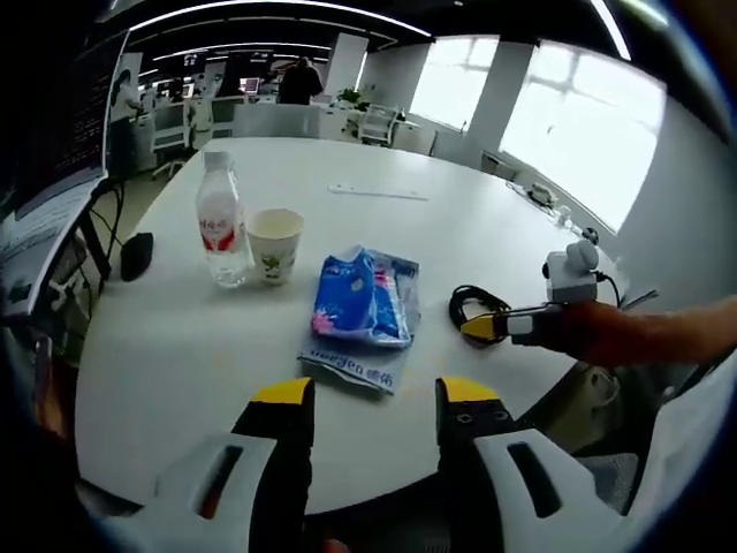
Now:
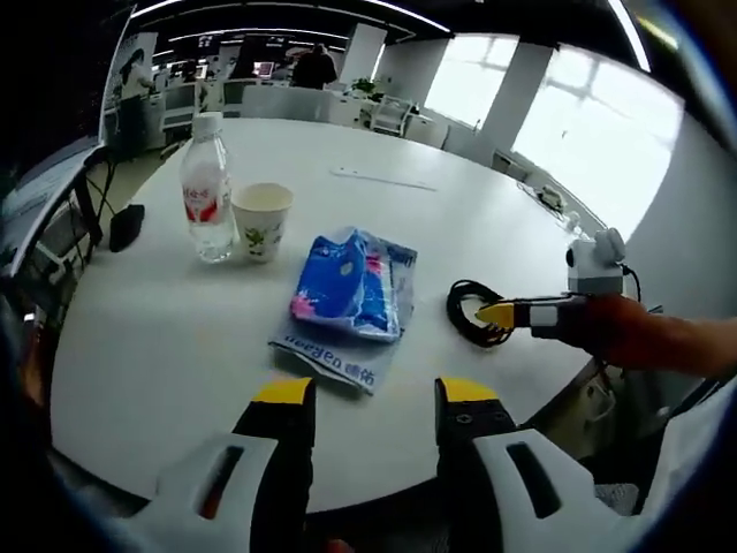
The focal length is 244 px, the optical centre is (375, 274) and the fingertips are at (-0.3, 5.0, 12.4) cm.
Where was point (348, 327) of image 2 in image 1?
[366, 338]
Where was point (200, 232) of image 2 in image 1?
[217, 259]
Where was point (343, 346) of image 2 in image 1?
[363, 354]
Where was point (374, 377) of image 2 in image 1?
[392, 379]
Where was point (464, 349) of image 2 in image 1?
[468, 349]
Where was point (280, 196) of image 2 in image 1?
[292, 222]
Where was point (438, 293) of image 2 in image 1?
[441, 299]
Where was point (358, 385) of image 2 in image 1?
[379, 387]
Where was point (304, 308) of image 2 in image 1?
[324, 323]
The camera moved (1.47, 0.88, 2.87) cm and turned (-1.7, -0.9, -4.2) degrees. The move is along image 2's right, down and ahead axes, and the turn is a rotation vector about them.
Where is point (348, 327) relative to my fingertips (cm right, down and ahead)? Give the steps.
Match in image 1: (366, 338)
Lens distortion: small
Without the rotation = (366, 338) rotated by (1.7, 0.9, 4.2) degrees = (366, 330)
Disparity in x = 366 − 348 = 18 px
Pixels from centre = 366 − 375 = -9 px
Depth = (focal length × move right − pixels from centre × move ahead) ÷ disparity = (244 × 1.47 − (-9) × 2.87) ÷ 18 = (358.68 − (-25.83)) ÷ 18 = 384.51 ÷ 18 = 21.4 cm
Right of the camera = (x − centre x) × depth ÷ focal length = (348 − 375) × 21.4 ÷ 244 = -2.4 cm
Down from the camera = (y − centre y) × depth ÷ focal length = (327 − 274) × 21.4 ÷ 244 = 4.6 cm
From the fingertips = (right, down, depth) − fingertips = (-2.4, 4.6, 21.4) − (-0.3, 5.0, 12.4) = (-2.1, -0.4, 9.0) cm
Would the fingertips close on that exact spot? no
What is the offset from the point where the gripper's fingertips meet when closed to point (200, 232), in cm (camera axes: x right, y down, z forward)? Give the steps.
Match in image 1: (217, 259)
Lens distortion: too large to triangulate
Estimated depth ≈ 21.5 cm
Right of the camera ≈ -19.2 cm
Down from the camera ≈ -4.7 cm
From the fingertips = (right, down, depth) − fingertips = (-19.2, -4.7, 21.5) − (-0.3, 5.0, 12.4) = (-18.9, -9.7, 9.1) cm
Would the fingertips close on that exact spot? no
